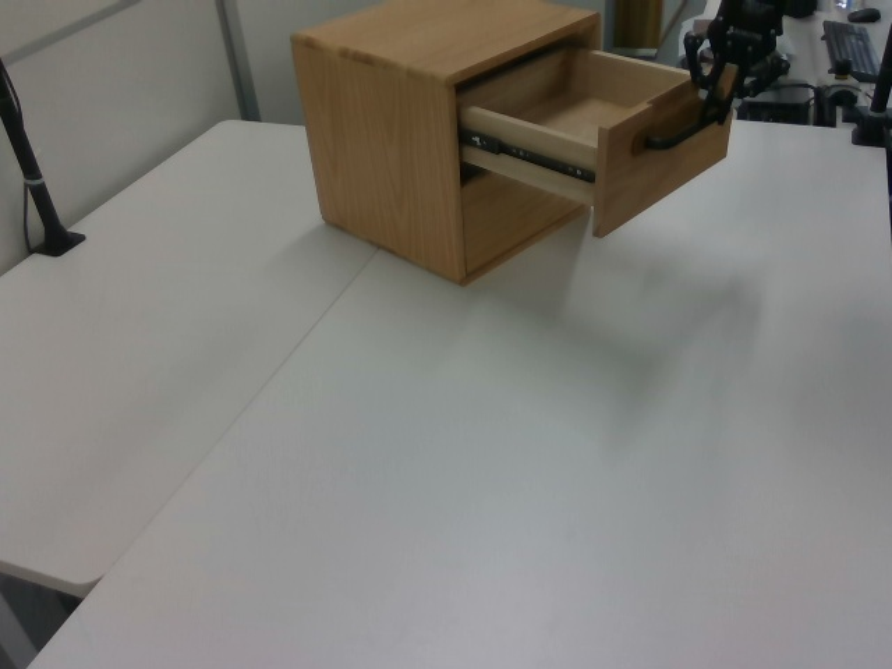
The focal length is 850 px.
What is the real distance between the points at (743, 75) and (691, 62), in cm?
6.5
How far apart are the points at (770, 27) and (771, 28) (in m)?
0.004
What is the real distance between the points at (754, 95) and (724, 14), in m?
0.11
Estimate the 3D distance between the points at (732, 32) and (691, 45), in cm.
4.8
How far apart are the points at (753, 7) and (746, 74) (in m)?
0.09
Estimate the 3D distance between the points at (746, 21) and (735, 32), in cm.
3.4
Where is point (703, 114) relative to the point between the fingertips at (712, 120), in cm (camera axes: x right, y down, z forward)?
-1.6, -0.4, -1.1
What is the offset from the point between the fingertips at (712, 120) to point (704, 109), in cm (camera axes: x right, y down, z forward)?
-1.5, -1.0, -1.5
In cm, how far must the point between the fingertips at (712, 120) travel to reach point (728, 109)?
2.8
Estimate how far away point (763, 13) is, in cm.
98.4
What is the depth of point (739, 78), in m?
1.05
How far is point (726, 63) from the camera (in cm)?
104.8
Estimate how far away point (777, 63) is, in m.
1.04
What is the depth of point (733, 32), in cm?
102.7
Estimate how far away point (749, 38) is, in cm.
102.5
